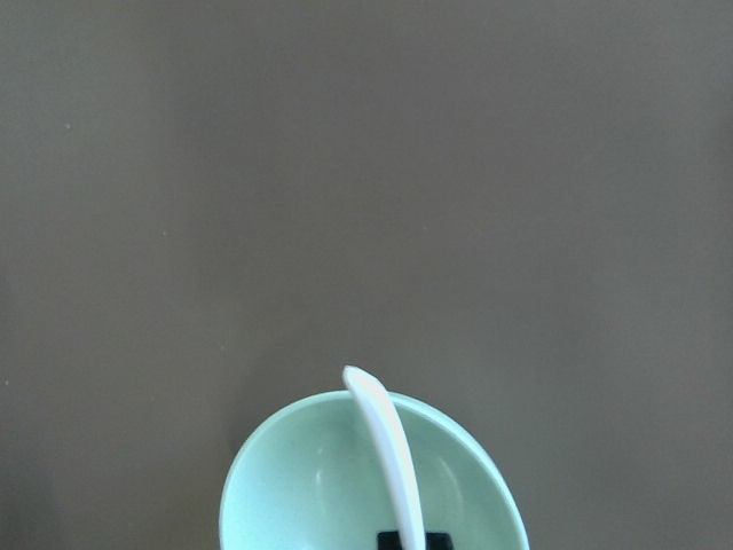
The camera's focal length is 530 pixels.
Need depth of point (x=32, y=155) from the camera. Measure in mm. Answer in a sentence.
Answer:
Measured from the camera, point (x=32, y=155) is 337 mm away.
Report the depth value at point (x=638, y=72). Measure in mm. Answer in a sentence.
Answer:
The depth of point (x=638, y=72) is 234 mm.
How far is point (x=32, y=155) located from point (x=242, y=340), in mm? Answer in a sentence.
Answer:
The vector from point (x=32, y=155) to point (x=242, y=340) has a length of 187 mm.
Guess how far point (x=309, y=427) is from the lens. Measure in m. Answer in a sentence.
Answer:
The depth of point (x=309, y=427) is 0.241 m.
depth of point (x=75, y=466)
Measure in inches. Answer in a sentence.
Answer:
Point (x=75, y=466) has a depth from the camera of 13.2 in.
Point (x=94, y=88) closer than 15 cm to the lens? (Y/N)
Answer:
N
